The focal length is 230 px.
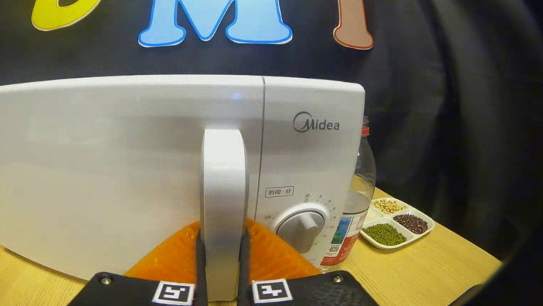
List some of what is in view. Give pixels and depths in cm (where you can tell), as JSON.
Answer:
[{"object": "wooden table", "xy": [428, 278]}, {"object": "upright white door handle", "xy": [223, 185], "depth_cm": 10.6}, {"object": "clear plastic bottle", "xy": [353, 205]}, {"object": "white microwave", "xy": [103, 163], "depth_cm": 11.5}]

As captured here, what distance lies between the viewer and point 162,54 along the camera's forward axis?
1.389 feet

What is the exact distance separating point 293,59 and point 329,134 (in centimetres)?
42.0

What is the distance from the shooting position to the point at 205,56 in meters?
0.45

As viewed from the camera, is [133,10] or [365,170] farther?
[133,10]

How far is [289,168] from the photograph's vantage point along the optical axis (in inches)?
5.87

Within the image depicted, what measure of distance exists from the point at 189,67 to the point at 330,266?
0.49 m

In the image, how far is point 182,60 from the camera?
1.439ft

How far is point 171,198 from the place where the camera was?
0.437 ft

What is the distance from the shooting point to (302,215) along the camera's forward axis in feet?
0.52

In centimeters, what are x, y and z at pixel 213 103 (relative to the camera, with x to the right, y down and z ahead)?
(-3.1, -3.2, 12.2)

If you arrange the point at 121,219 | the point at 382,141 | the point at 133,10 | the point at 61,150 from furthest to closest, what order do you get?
the point at 382,141 → the point at 133,10 → the point at 121,219 → the point at 61,150

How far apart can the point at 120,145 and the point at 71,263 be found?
0.525ft

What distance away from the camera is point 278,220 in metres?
0.16

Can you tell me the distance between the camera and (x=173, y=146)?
0.12m

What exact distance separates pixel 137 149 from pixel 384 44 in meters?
0.70

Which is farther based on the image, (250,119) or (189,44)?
(189,44)

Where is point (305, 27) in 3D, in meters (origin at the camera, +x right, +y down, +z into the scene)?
(0.099, -0.336, 0.479)
